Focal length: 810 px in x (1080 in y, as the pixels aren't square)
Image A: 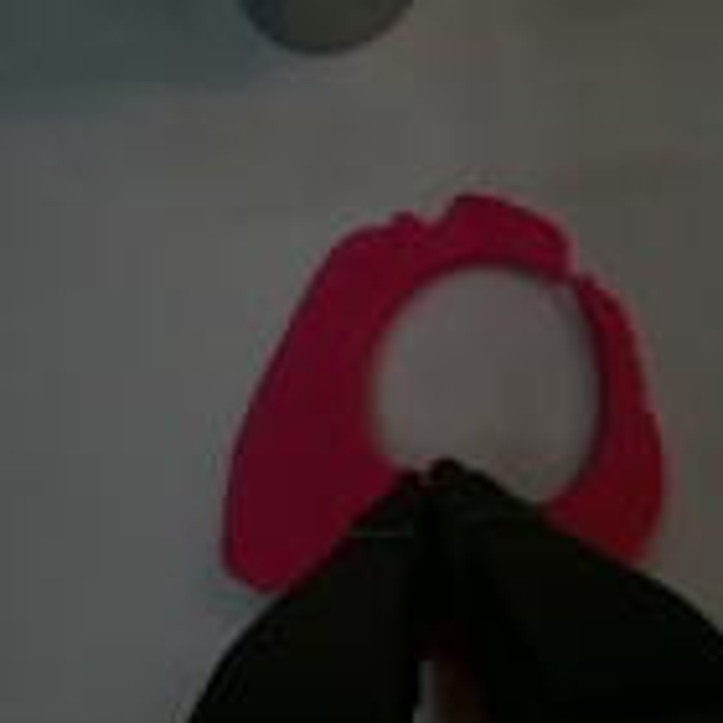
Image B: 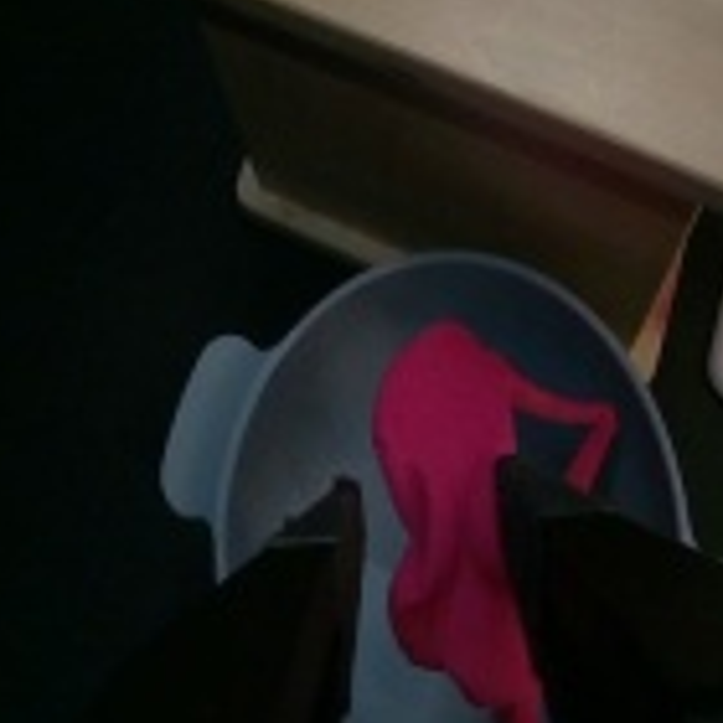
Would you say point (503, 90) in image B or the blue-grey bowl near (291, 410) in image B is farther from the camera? The blue-grey bowl near (291, 410) in image B is farther.
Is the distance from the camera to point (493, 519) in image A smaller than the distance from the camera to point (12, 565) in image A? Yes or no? Yes.
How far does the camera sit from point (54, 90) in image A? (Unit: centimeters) Depth: 23.2 centimeters.
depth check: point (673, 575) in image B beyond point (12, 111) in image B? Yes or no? No.
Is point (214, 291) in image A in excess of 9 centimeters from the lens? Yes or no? Yes.
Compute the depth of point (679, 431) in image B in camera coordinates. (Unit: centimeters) About 25.7 centimeters.
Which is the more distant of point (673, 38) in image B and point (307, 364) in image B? Looks like point (307, 364) in image B.
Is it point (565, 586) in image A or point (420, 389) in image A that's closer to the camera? It's point (565, 586) in image A.
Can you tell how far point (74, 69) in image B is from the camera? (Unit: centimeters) Close to 31.5 centimeters.
